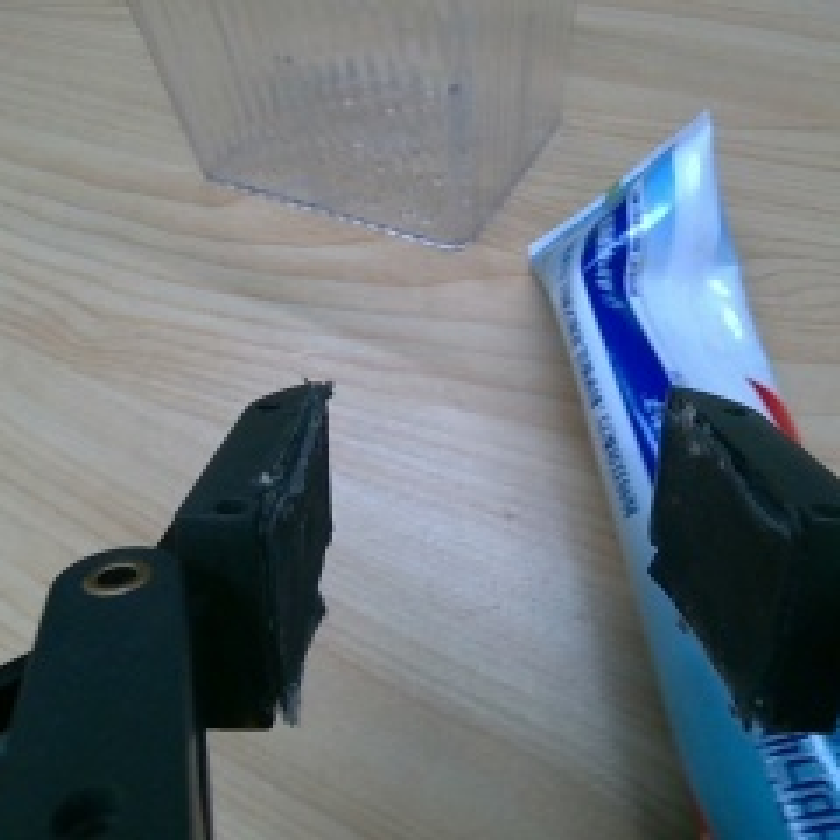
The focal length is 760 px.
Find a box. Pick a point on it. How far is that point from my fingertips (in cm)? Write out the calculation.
Where the fingertips would meet: pixel (493, 464), depth ≈ 11.2 cm
Box: pixel (365, 106), depth ≈ 19.5 cm
Ahead = object depth − fingertip depth = 19.5 − 11.2 = 8.3 cm
Right of the fingertips ≈ -2.6 cm
Down from the fingertips ≈ -8.7 cm
Total distance = √(ahead² + right² + down²) = √(8.3² + (-2.6)² + (-8.7)²) = 12.3 cm
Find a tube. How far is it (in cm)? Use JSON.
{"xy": [649, 299], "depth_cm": 16.8}
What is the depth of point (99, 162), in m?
0.263
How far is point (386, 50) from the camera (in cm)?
17.8
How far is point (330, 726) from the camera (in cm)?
14.6
